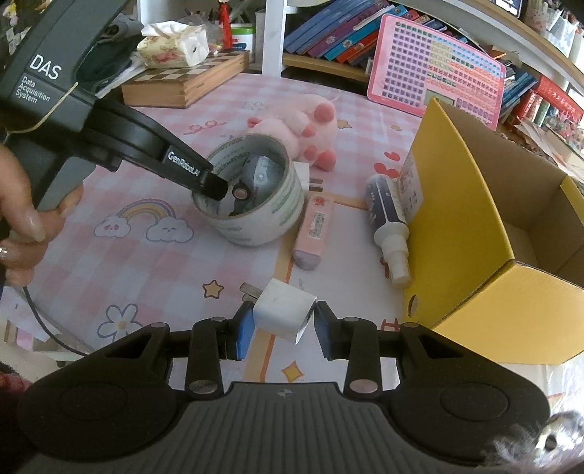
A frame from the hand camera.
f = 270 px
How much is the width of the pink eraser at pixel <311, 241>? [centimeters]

2.1 cm

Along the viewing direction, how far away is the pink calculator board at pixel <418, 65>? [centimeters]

42.5 cm

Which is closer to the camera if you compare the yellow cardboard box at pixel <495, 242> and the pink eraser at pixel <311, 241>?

the yellow cardboard box

